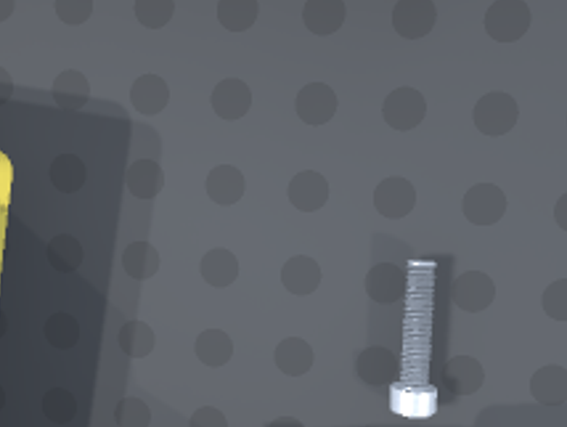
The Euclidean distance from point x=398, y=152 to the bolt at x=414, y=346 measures 0.027 m.
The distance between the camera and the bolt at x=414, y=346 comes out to 0.089 m.
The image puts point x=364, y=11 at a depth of 0.094 m.
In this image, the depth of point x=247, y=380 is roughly 0.096 m.
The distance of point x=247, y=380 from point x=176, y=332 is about 0.013 m.
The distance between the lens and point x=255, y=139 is 0.096 m.
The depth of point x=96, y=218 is 0.098 m.
